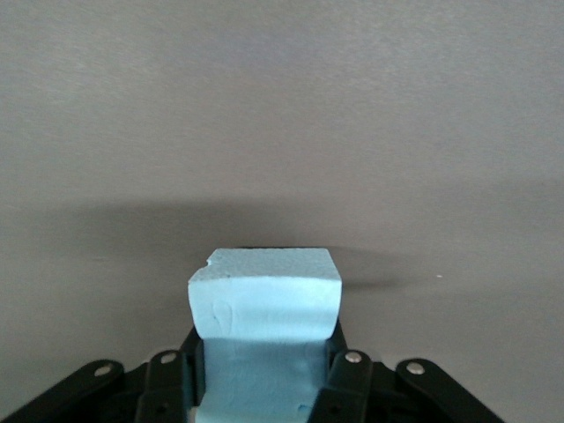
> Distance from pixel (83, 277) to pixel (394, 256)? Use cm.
Roughly 17.8 centimeters.
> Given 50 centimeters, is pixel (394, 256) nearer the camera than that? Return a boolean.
True
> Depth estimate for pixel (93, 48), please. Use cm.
Roughly 16.9 centimeters.
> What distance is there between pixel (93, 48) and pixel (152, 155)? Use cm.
Roughly 5.9 centimeters.
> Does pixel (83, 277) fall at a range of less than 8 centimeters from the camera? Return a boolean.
False
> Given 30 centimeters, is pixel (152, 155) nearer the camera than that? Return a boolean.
True
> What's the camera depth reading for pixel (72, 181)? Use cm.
Roughly 18.4 centimeters.
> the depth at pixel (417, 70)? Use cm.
Roughly 16.6 centimeters.
